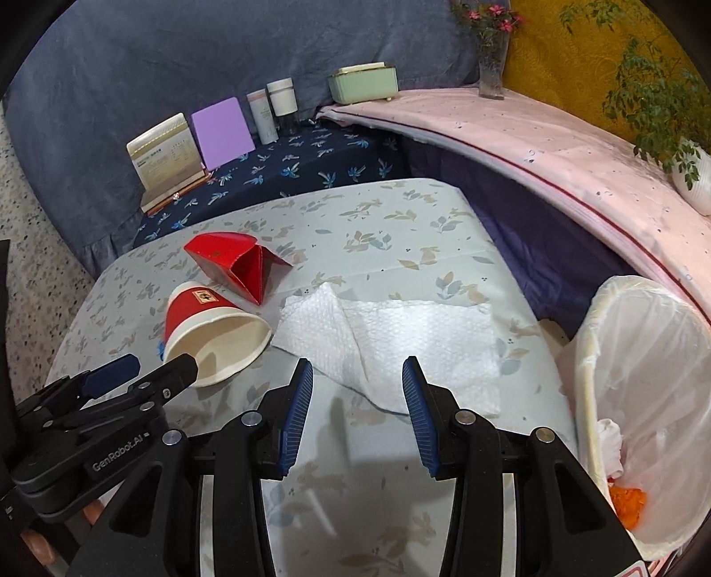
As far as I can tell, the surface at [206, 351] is 16.4cm from the camera.
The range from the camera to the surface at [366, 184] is 34.5cm.
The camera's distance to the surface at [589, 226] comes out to 21.9cm.
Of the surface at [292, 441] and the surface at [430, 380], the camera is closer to the surface at [292, 441].
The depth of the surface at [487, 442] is 6.3cm.
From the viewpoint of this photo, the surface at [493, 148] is 30.6cm away.
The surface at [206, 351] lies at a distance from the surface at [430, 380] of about 14.6cm.
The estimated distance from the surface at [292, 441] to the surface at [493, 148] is 40.0cm.
